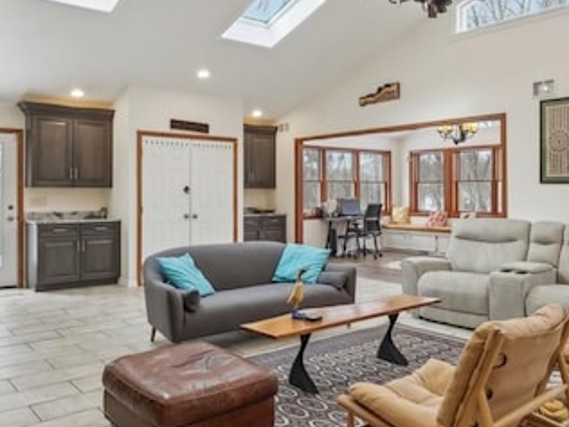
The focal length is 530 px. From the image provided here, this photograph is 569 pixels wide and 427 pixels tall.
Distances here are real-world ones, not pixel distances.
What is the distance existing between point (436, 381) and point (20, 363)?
3209 millimetres

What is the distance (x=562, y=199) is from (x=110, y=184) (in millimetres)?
5905

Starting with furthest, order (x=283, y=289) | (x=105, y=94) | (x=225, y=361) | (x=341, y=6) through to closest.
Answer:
(x=105, y=94) → (x=341, y=6) → (x=283, y=289) → (x=225, y=361)

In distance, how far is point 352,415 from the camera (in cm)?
223

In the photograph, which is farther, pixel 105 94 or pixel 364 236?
pixel 364 236

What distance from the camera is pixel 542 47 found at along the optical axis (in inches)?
213

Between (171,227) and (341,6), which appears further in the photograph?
(171,227)

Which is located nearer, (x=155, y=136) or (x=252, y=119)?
(x=155, y=136)

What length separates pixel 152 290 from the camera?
177 inches

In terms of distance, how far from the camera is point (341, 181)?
1111cm

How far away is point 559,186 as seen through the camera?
5.33 meters

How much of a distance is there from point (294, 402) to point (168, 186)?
4969 millimetres

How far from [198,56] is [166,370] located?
4.92m

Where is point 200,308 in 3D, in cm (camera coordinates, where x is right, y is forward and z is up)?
(-63, 430, -74)

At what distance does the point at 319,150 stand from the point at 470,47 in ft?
16.1

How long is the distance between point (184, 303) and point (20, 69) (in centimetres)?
402

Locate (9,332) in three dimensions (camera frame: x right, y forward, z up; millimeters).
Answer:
(-2432, 5132, -1062)

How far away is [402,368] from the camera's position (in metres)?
3.81

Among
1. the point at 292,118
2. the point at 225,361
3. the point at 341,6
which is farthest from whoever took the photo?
the point at 292,118

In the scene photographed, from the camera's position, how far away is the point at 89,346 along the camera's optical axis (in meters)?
4.58

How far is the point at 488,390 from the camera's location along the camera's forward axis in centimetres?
178

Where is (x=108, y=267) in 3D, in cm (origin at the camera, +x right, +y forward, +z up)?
(-233, 754, -72)

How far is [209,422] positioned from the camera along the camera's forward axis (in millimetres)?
2565
